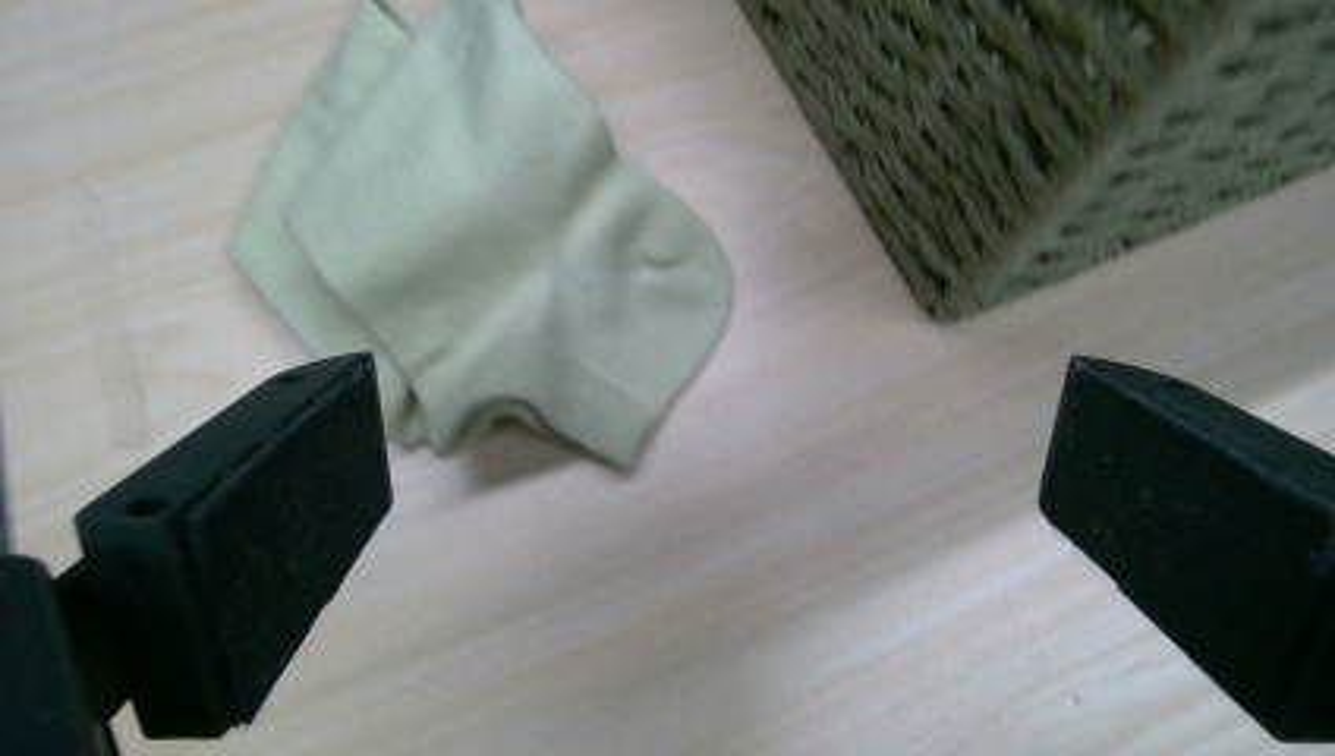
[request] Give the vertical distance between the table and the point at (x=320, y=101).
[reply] approx. 1.7cm
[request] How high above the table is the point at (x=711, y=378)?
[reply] approx. 0.0cm
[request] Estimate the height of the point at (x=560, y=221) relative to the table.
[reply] approx. 2.4cm
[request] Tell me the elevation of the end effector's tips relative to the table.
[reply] approx. 6.9cm
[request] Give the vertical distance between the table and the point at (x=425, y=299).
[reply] approx. 2.6cm
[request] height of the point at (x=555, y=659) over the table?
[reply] approx. 0.0cm
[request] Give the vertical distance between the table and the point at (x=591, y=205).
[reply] approx. 2.2cm
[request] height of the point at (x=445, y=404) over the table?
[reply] approx. 1.8cm
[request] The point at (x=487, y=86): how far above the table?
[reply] approx. 4.2cm
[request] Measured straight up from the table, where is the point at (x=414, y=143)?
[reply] approx. 3.8cm
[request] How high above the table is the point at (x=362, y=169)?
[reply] approx. 3.6cm
